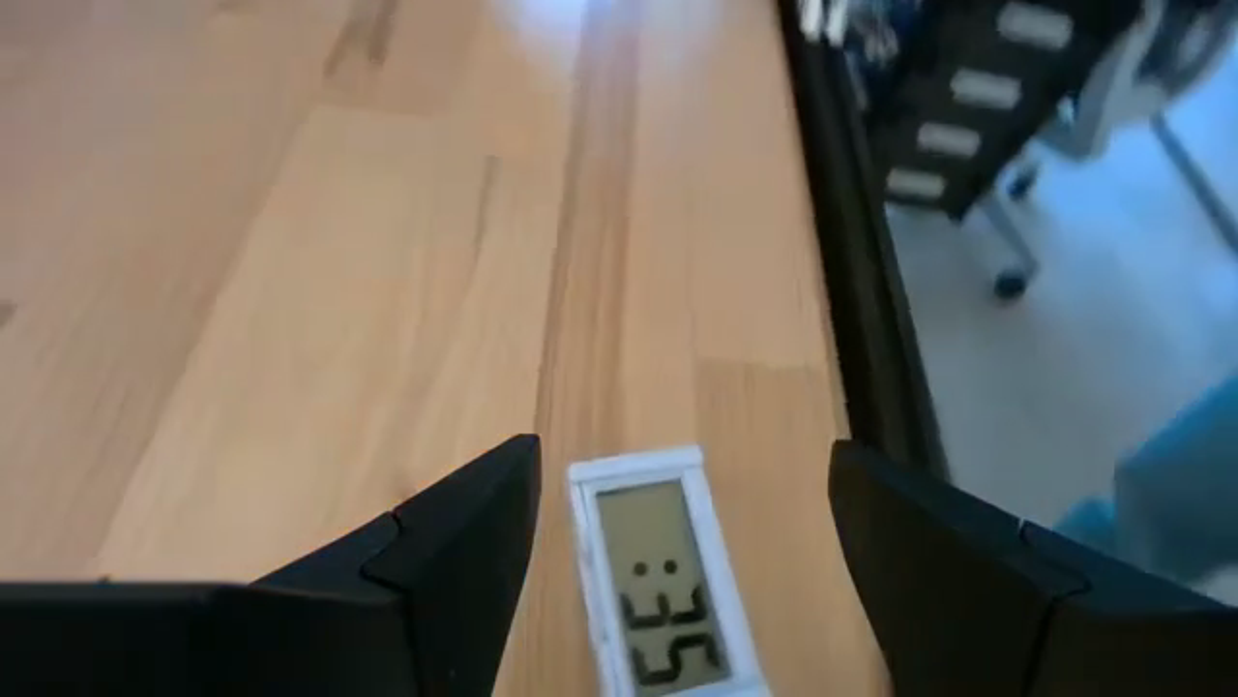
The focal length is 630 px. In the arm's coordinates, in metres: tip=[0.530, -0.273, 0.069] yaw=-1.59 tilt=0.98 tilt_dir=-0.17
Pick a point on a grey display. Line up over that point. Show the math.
Grey display: pixel (654, 579)
Going straight down, the gripper lands at: (628, 548)
Error right in the picture ≈ 0.006 m
Error up in the picture ≈ -0.007 m
Picture right, in the arm's axes = (cos(yaw), sin(yaw)) = (cos(-1.59), sin(-1.59)) = (-0.019, -1.000)
Picture up, in the arm's axes = (-sin(yaw), cos(yaw)) = (1.000, -0.019)
Move = error right * picture right + error up * picture up = 0.006 * (-0.019, -1.000) + (-0.007) * (1.000, -0.019) = (-0.007, -0.006) m
Target = tip + move = (0.530, -0.273) + (-0.007, -0.006) = (0.523, -0.279) m
Distance to move = sqrt((-0.007)^2 + (-0.006)^2) = 0.009 m
Lined up already (within 0.02 m)? 0.009 < 0.02, so yes
